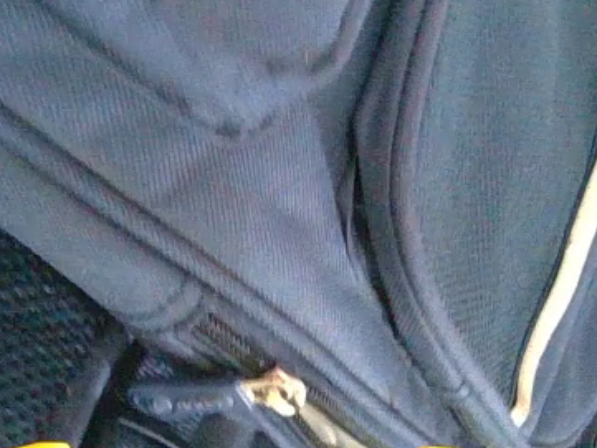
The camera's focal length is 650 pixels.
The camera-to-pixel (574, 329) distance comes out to 21.6 centimeters.
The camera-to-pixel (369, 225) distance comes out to 14.6 centimeters.
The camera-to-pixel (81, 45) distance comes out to 9.9 centimeters.
